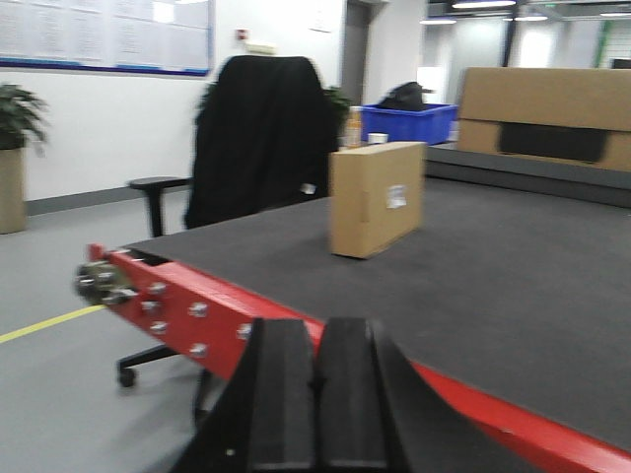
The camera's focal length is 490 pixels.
How do point x=525, y=120 and point x=235, y=265 compare, which is closer to the camera?
point x=235, y=265
Need to know the nearer one: point x=563, y=427 or point x=218, y=205.
point x=563, y=427
How far from the camera would you say point x=368, y=237 is, in metres? No need to be exact.
about 0.72 m
Camera-to-point x=36, y=271 range, in metres? No need to be exact.
about 2.65 m
